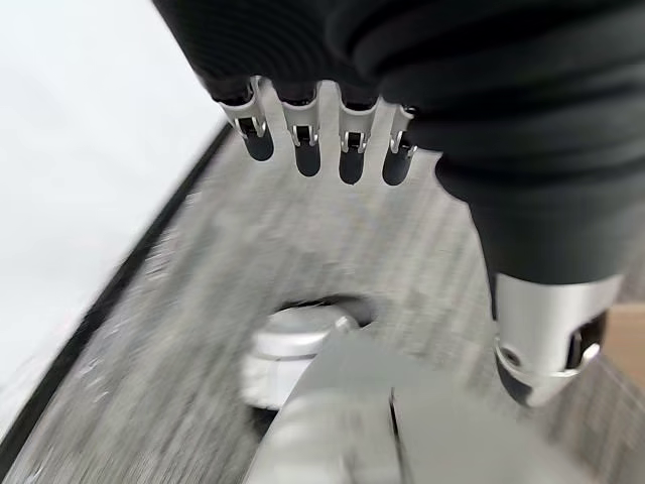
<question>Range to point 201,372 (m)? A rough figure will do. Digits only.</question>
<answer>0.58</answer>
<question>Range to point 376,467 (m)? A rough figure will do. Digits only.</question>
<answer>0.16</answer>
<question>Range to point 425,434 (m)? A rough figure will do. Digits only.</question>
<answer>0.16</answer>
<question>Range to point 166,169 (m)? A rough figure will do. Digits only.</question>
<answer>0.52</answer>
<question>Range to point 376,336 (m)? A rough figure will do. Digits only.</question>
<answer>0.63</answer>
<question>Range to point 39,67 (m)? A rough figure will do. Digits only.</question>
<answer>0.28</answer>
